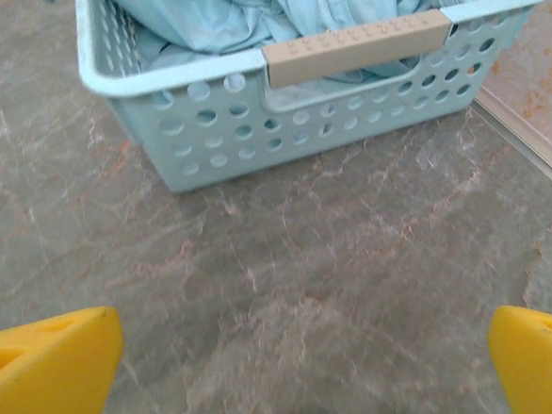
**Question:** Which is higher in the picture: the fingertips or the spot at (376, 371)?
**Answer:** the fingertips

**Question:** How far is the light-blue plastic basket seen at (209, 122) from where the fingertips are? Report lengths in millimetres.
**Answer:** 101

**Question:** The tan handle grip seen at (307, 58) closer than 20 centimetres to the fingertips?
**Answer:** yes

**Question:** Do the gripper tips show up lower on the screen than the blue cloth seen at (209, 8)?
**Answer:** yes

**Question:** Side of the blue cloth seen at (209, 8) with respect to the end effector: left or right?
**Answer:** left

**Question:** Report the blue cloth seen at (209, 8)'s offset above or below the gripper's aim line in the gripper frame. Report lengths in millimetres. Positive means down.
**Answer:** -71

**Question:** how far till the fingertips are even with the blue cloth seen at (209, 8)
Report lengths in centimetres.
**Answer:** 20.5

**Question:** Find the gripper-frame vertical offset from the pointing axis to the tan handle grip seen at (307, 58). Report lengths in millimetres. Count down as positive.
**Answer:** -55

